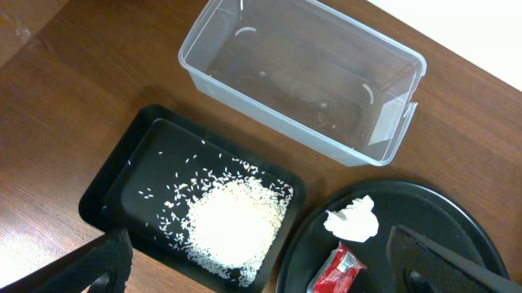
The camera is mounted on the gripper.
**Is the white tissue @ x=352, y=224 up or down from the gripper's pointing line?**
down

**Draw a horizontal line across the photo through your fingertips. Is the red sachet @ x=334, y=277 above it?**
no

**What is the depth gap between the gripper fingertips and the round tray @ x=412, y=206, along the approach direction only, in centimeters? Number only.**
27.5

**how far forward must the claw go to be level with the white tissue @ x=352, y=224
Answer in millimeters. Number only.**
222

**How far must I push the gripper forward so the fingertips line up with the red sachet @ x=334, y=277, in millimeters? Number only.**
190

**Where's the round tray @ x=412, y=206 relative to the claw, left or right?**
right

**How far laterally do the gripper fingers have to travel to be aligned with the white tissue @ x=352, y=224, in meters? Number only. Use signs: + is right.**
0.131

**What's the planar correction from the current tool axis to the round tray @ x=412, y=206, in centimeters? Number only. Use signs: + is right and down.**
[24.6, 20.5]

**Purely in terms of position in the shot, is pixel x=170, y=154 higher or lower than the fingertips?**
higher

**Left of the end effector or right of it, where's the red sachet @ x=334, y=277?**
right

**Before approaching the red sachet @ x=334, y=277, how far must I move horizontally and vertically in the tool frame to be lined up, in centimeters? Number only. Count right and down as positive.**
[10.6, 26.7]

